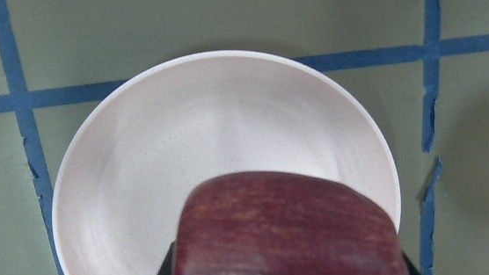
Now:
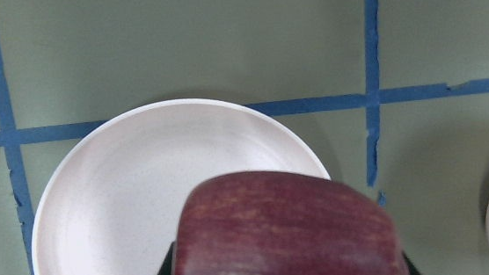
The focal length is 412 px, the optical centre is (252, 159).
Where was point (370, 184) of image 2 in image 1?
[426, 150]
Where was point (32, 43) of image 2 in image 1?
out of view
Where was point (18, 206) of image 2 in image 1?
[35, 177]
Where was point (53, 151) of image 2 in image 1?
[69, 116]
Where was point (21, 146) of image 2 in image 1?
[34, 110]
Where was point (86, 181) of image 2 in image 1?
[109, 149]
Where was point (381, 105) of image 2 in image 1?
[441, 58]
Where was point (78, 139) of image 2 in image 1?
[97, 102]
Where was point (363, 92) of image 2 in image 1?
[421, 43]
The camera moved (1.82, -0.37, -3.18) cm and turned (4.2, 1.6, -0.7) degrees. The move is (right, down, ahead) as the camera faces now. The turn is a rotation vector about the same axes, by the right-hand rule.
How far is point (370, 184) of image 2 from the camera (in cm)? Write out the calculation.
In image 1: (426, 150)
Lens distortion: small
Corrected for the turn = (426, 150) rotated by (-4.2, -1.6, 0.7) degrees = (413, 182)
Disparity in x = 413 - 370 = 43 px
Pixels from centre = 413 - 252 = 161 px
Depth = (focal length * move right - pixels from centre * move ahead) / disparity = (412 * 1.82 - 161 * (-3.18)) / 43 = (749.84 - (-511.98)) / 43 = 1261.82 / 43 = 29.3 cm
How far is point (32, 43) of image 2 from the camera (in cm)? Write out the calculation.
In image 1: out of view, so can't triangulate
Depth: about 25.4 cm
